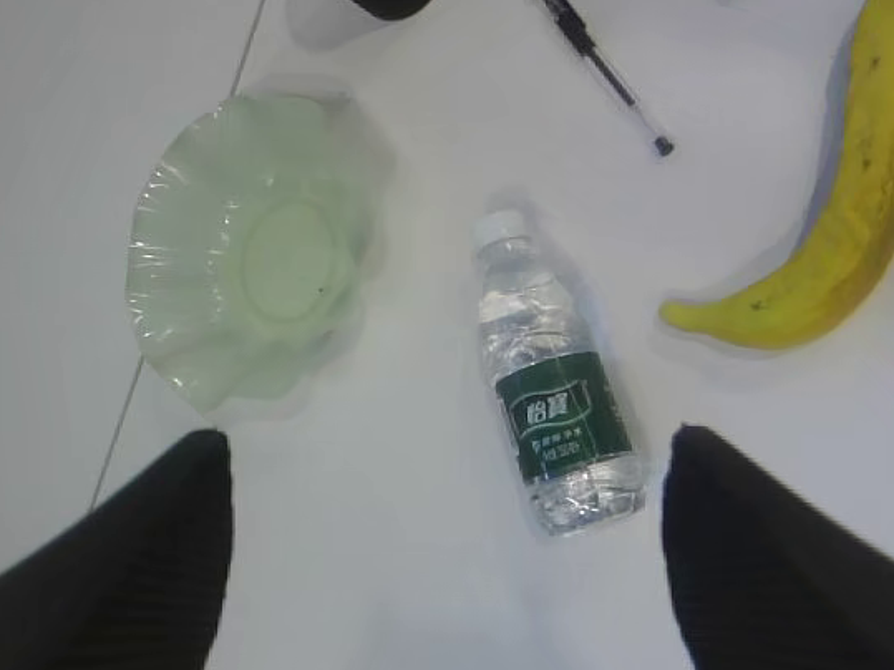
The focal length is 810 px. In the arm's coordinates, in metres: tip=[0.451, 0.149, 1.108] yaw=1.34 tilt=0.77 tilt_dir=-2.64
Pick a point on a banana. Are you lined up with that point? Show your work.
Banana: pixel (800, 302)
Going straight down, the gripper lands at: (818, 450)
Error right in the picture ~ 0.002 m
Error up in the picture ~ 0.068 m
Picture right, in the arm's axes = (cos(yaw), sin(yaw)) = (cos(1.34), sin(1.34)) = (0.229, 0.973)
Picture up, in the arm's axes = (-sin(yaw), cos(yaw)) = (-0.973, 0.229)
Move = error right * picture right + error up * picture up = 0.002 * (0.229, 0.973) + 0.068 * (-0.973, 0.229) = (-0.066, 0.018) m
Goal = tip + move = (0.451, 0.149) + (-0.066, 0.018) = (0.385, 0.167) m
Distance to move = sqrt((-0.066)**2 + 0.018**2) = 0.068 m
Lined up (within 0.02 m)? 0.068 >= 0.02, so no
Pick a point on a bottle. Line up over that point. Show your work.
Bottle: pixel (579, 463)
Going straight down, the gripper lands at: (818, 450)
Error right in the picture ~ -0.100 m
Error up in the picture ~ -0.008 m
Picture right, in the arm's axes = (cos(yaw), sin(yaw)) = (cos(1.34), sin(1.34)) = (0.229, 0.973)
Picture up, in the arm's axes = (-sin(yaw), cos(yaw)) = (-0.973, 0.229)
Move = error right * picture right + error up * picture up = -0.100 * (0.229, 0.973) + (-0.008) * (-0.973, 0.229) = (-0.015, -0.099) m
Goal = tip + move = (0.451, 0.149) + (-0.015, -0.099) = (0.436, 0.050) m
Distance to move = sqrt((-0.015)**2 + (-0.099)**2) = 0.100 m
Lined up before the move (within 0.02 m)? 0.100 >= 0.02, so no
